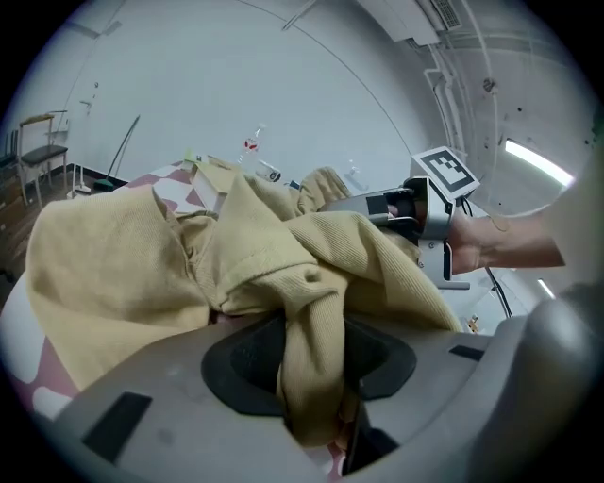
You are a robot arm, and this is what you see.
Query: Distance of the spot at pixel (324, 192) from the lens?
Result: 18.4 cm.
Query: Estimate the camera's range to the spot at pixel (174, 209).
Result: 17.3 cm.
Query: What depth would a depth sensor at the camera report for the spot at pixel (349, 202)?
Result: 14.6 cm.
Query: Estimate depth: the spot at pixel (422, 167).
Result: 11.4 cm.
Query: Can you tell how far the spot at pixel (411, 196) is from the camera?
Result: 13.1 cm.
